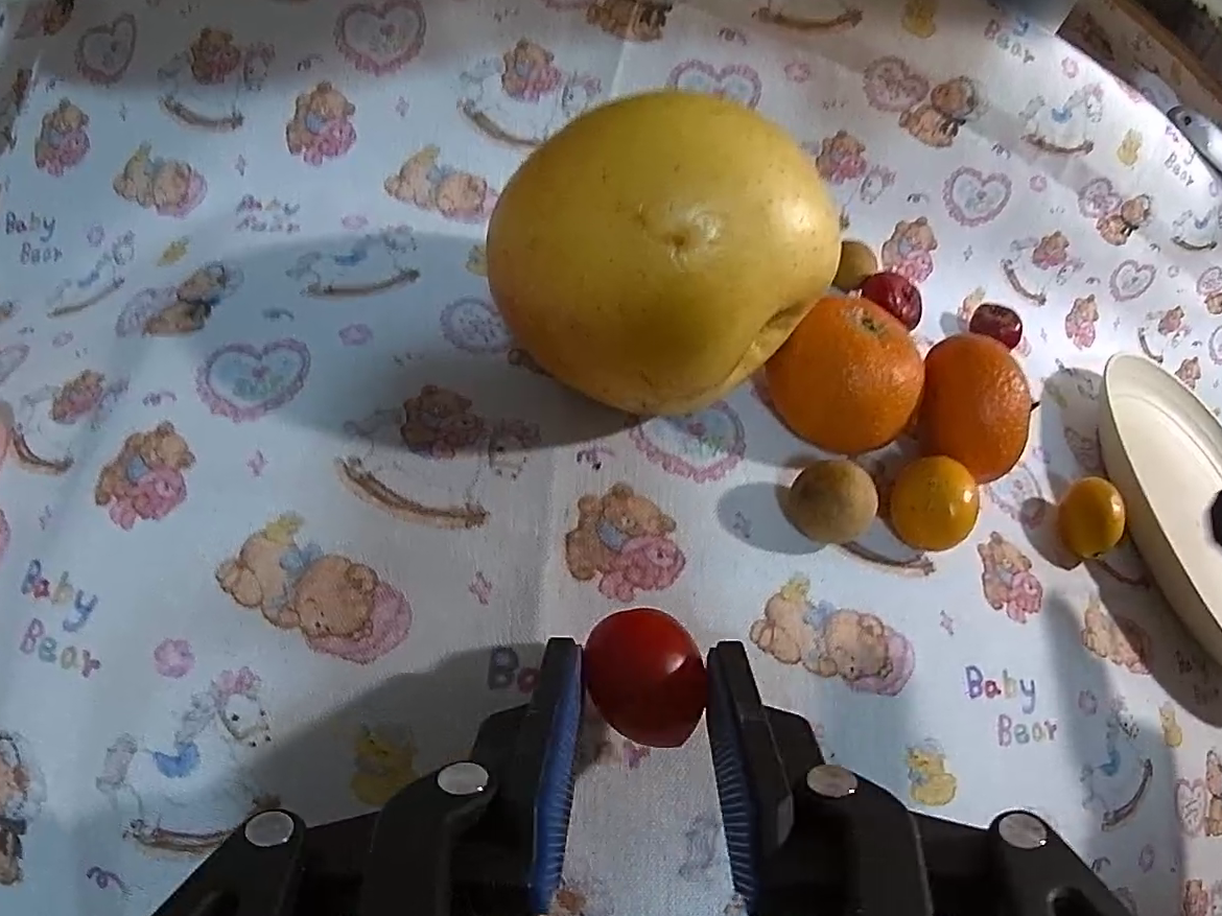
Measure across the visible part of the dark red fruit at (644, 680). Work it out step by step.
Actual size ≈ 2.7 cm
Opposite edges: (644, 608), (644, 745)
Apparent size = 745 − 608 = 137 px
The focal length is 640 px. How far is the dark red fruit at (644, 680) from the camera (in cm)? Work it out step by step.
Depth = focal length × actual size / apparent size = 640 × 2.7 / 137 = 12.6 cm
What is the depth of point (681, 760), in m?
0.133
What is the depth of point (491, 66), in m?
0.199
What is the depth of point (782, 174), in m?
0.130
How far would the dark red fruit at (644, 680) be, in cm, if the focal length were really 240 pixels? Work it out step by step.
Depth = focal length × actual size / apparent size = 240 × 2.7 / 137 = 4.7 cm
